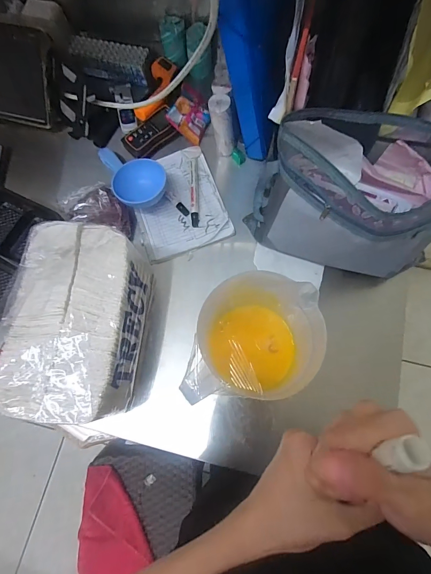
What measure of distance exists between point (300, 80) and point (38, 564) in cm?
174.9

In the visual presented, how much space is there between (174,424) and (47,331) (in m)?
0.324

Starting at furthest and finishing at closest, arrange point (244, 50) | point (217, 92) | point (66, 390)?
point (217, 92) → point (244, 50) → point (66, 390)

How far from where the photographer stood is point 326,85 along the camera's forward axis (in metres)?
0.454

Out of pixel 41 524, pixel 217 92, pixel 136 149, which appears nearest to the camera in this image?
pixel 217 92

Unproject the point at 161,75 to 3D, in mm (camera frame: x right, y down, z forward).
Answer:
(-116, -457, 675)

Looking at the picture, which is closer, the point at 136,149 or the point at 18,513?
the point at 136,149

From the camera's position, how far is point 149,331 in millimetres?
578

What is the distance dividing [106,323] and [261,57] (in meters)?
0.425

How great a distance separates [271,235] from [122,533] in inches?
30.19

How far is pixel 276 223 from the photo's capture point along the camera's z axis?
503 millimetres

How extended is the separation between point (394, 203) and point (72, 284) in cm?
47.2

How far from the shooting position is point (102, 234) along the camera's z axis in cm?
44.6

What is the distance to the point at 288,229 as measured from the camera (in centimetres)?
50.1

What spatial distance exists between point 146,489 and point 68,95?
927mm

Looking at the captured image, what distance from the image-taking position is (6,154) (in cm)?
66.7

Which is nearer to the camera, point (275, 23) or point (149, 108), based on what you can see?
point (275, 23)

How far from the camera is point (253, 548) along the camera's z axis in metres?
0.222

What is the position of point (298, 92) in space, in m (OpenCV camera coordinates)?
(0.113, -0.266, 0.429)

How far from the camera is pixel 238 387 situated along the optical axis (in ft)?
0.984

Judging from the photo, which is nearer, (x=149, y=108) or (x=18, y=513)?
(x=149, y=108)

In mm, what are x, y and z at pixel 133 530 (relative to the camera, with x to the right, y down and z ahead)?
(-195, 578, 743)

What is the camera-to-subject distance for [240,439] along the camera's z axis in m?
0.497
